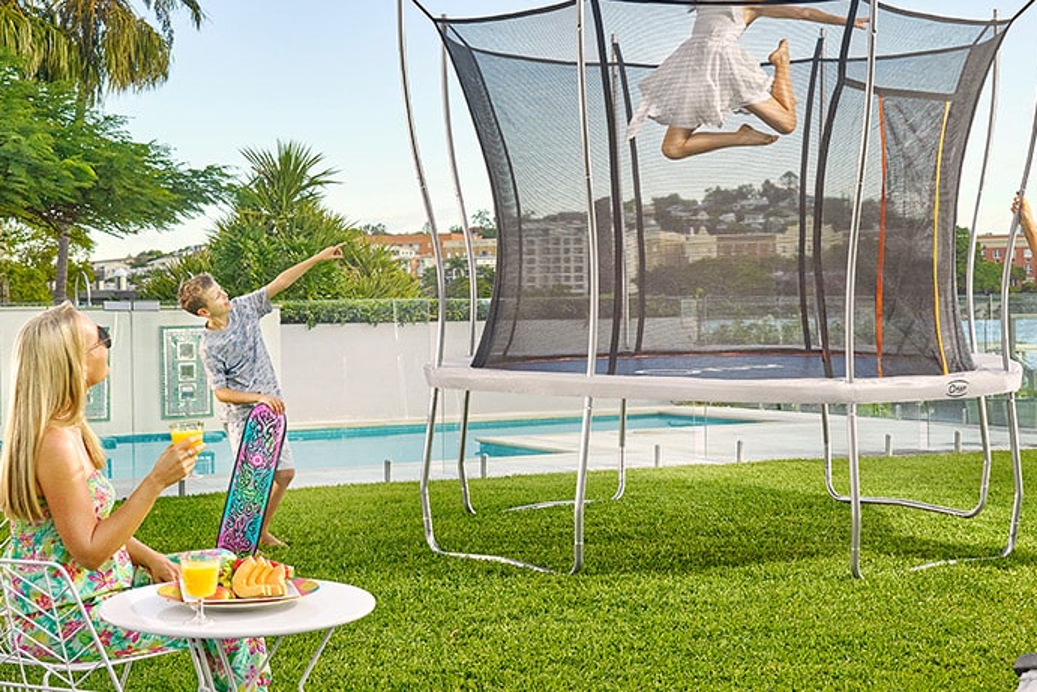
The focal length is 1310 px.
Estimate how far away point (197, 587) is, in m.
2.391
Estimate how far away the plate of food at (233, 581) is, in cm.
248.6
